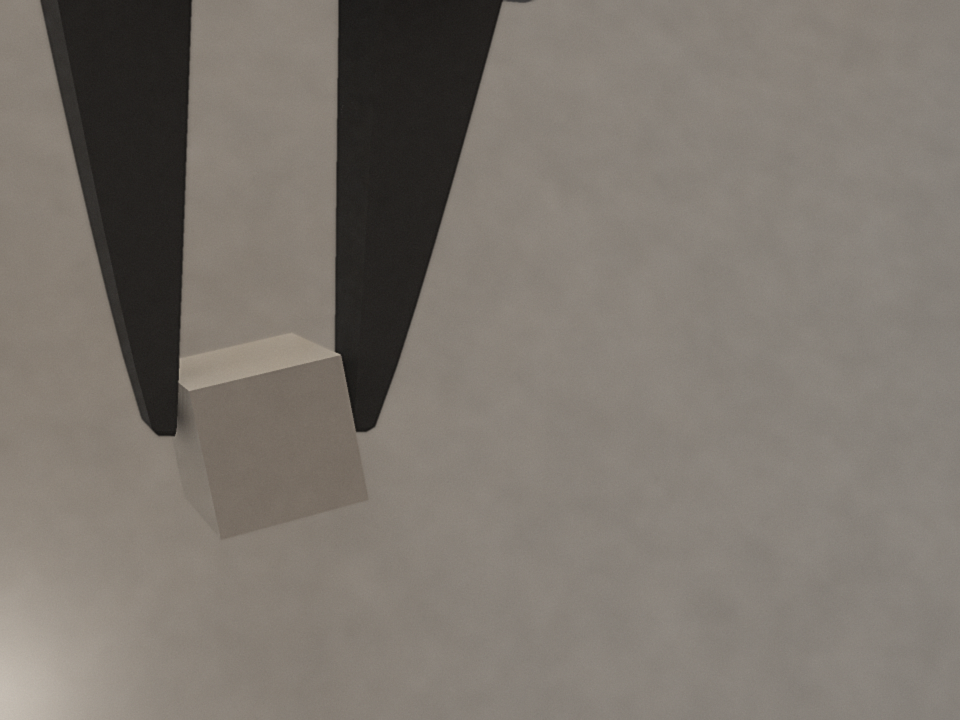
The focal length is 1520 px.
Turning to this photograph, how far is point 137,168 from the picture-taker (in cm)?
23.1

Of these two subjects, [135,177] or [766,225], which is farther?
[766,225]

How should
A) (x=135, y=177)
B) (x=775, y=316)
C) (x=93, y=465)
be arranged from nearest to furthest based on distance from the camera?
(x=135, y=177) < (x=93, y=465) < (x=775, y=316)

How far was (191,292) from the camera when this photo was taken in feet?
4.37

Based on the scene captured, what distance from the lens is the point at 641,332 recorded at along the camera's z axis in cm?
142.6

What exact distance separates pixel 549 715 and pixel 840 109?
0.80 metres

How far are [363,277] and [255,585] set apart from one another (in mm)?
980

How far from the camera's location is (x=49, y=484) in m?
1.20

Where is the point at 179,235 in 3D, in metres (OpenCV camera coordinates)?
(-0.046, -0.019, 0.235)

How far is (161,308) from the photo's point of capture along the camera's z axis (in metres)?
0.24

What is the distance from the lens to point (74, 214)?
134.8 cm

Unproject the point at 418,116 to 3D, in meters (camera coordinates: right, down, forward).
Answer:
(-0.010, -0.039, 0.245)

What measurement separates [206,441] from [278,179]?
121.3 centimetres

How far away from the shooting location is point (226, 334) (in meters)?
1.32

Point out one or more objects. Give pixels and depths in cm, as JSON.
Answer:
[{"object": "block", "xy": [266, 434], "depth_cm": 23.7}]

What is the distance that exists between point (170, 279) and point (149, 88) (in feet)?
0.10

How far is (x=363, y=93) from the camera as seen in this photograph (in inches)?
9.71
